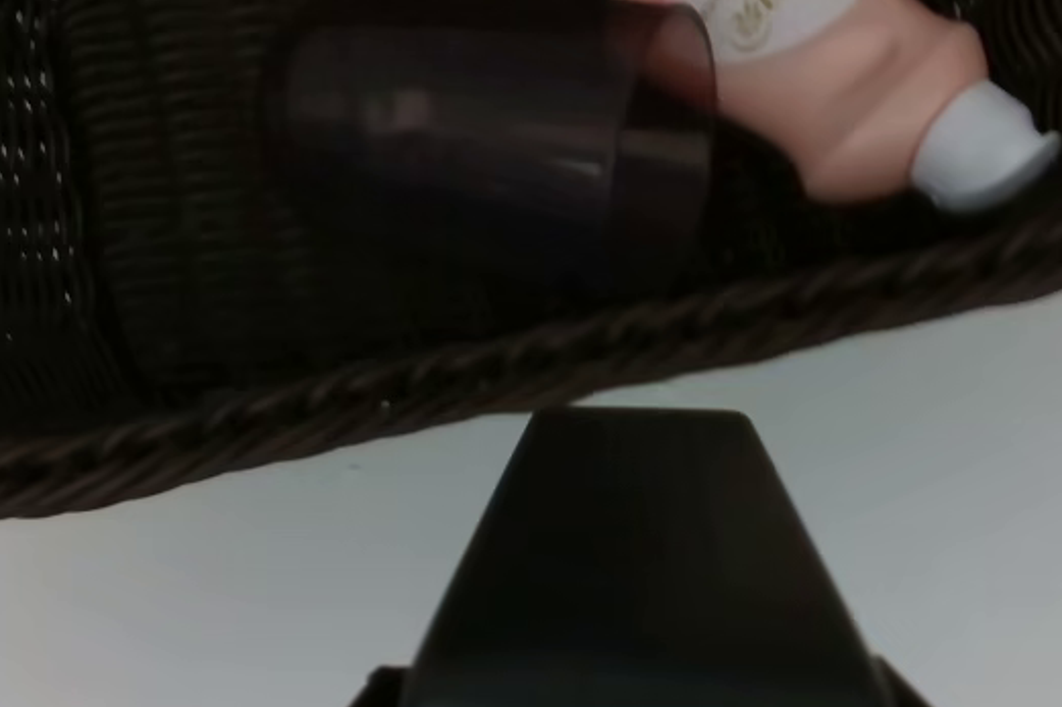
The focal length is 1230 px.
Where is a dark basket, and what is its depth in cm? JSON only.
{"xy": [151, 331], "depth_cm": 30.8}
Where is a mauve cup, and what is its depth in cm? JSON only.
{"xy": [522, 137], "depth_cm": 24.5}
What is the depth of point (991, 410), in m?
0.326
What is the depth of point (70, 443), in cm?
22.8
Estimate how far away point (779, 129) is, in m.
0.269
